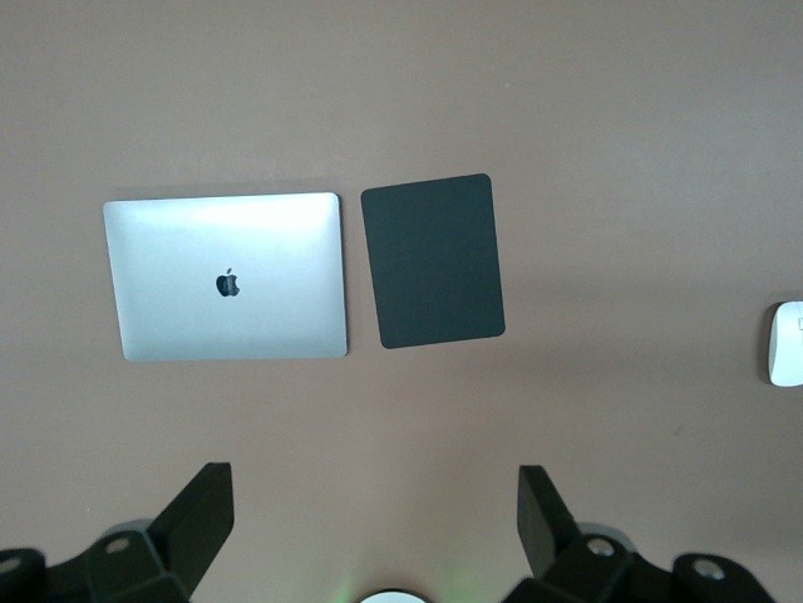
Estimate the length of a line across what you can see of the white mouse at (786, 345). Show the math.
True size ≈ 10.9 cm
Edge pixels: (786, 303), (786, 386)
Size in the image = 386 − 303 = 83 px
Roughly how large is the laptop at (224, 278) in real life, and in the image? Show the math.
True size ≈ 30.6 cm
Edge pixels: (113, 283), (342, 274)
Size in the image = √((342 − 113)² + (283 − 274)²) = 229 px
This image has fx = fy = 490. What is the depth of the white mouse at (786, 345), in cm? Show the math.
Distance from the camera = focal length × true size / size in the image = 490 × 10.9 / 83 = 64.3 cm
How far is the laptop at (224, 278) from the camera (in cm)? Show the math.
Distance from the camera = focal length × true size / size in the image = 490 × 30.6 / 229 = 65.5 cm
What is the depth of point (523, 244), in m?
0.619
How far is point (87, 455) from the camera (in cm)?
68.6
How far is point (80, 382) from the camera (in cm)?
66.7
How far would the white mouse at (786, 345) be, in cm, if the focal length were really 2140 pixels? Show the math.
Distance from the camera = focal length × true size / size in the image = 2140 × 10.9 / 83 = 281.0 cm
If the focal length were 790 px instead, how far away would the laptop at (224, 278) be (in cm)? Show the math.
Distance from the camera = focal length × true size / size in the image = 790 × 30.6 / 229 = 105.6 cm
